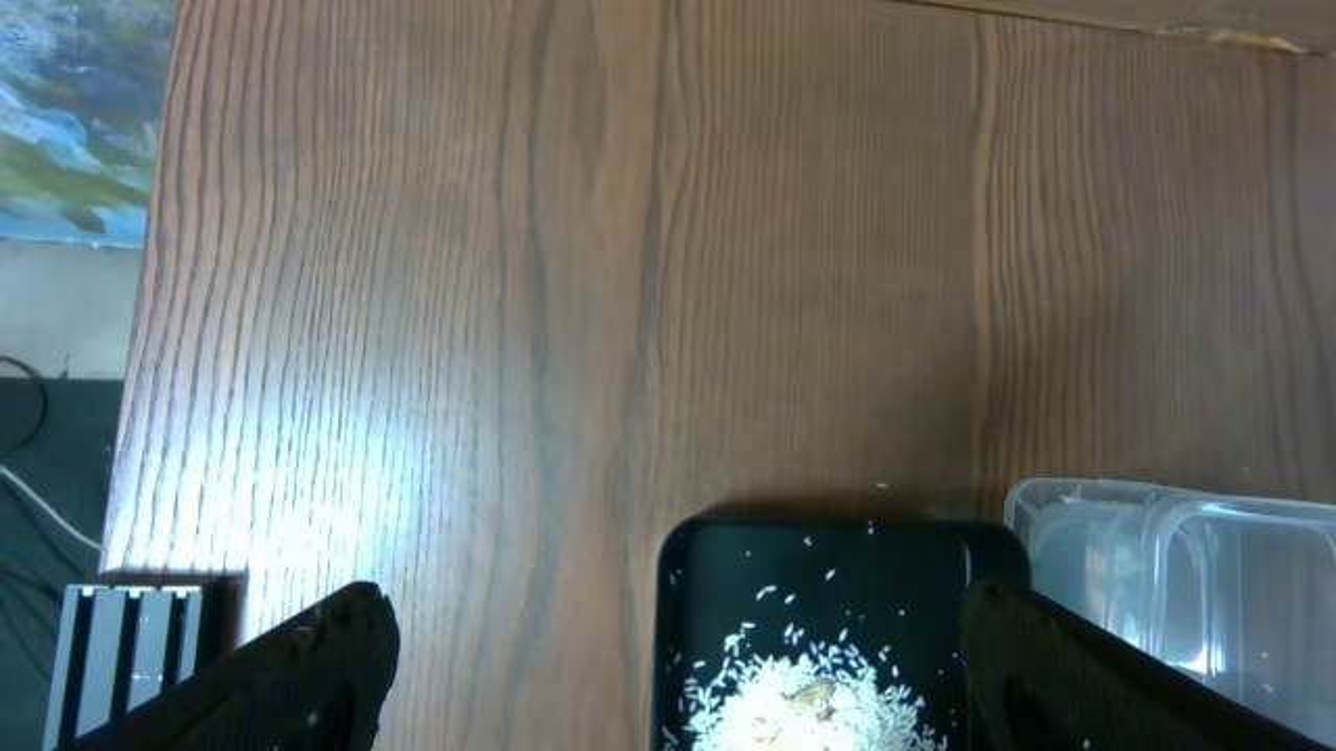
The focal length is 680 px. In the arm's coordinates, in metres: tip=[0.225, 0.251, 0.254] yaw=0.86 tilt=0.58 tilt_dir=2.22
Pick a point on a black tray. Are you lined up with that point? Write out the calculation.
Black tray: pixel (907, 564)
Where the gripper would land: (599, 496)
Gap right in the picture: about 0.169 m
Gap up in the picture: about -0.037 m
Picture right, in the arm's axes = (cos(yaw), sin(yaw)) = (cos(0.86), sin(0.86)) = (0.652, 0.758)
Picture up, in the arm's axes = (-sin(yaw), cos(yaw)) = (-0.758, 0.652)
Move = gap right * picture right + gap up * picture up = 0.169 * (0.652, 0.758) + (-0.037) * (-0.758, 0.652) = (0.138, 0.104) m
Goal = tip + move = (0.225, 0.251) + (0.138, 0.104) = (0.363, 0.355) m
Distance to move = sqrt(0.138^2 + 0.104^2) = 0.173 m
Lined up (within 0.02 m)? 0.173 >= 0.02, so no
